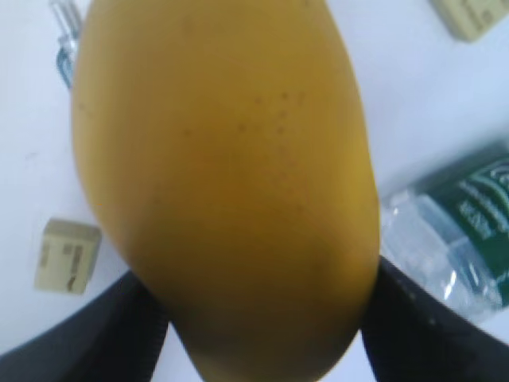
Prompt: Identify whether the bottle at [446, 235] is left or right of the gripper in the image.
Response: right

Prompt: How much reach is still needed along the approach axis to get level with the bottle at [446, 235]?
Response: 38 mm

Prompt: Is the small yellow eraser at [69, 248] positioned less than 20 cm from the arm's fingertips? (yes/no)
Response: yes

